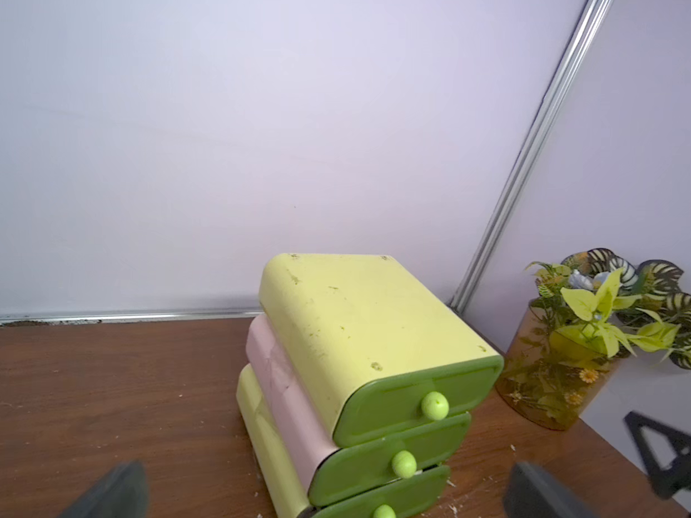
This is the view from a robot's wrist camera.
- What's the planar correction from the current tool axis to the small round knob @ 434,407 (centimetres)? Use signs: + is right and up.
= (10.4, -17.3)
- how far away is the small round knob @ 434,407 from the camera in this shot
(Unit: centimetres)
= 33.1
